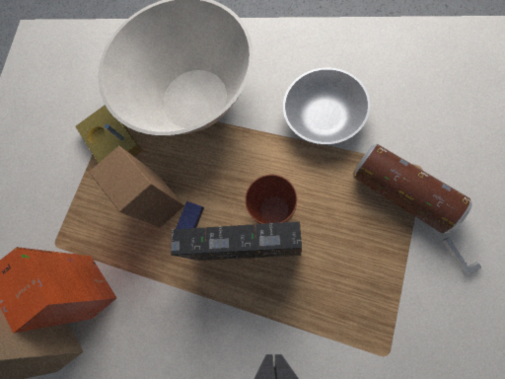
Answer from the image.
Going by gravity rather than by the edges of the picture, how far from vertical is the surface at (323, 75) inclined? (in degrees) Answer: 29 deg
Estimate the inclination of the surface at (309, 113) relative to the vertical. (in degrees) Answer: 90 deg
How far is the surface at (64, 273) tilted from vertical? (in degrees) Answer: 0 deg
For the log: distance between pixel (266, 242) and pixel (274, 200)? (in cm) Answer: 12.1 cm
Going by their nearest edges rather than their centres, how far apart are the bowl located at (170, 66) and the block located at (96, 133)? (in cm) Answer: 2.9 cm
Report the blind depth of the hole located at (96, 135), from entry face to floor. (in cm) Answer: 0.9 cm
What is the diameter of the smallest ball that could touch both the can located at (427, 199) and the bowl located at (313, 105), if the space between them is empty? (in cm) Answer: 2.6 cm
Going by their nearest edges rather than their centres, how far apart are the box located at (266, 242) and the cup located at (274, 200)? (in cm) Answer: 0.4 cm
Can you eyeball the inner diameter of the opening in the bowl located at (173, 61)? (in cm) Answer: 20.3 cm
